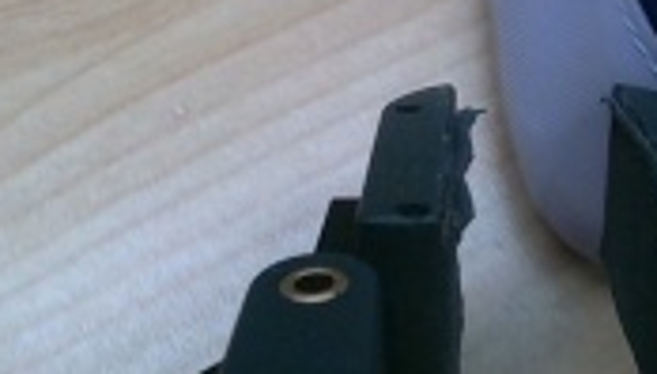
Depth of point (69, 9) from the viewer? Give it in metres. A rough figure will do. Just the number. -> 0.16
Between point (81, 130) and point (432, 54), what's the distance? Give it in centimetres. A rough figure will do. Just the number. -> 6
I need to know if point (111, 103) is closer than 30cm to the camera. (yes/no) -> Yes.
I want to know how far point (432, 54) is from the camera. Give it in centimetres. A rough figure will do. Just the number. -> 15
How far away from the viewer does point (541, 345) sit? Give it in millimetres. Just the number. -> 119
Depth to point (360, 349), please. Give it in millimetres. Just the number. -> 63
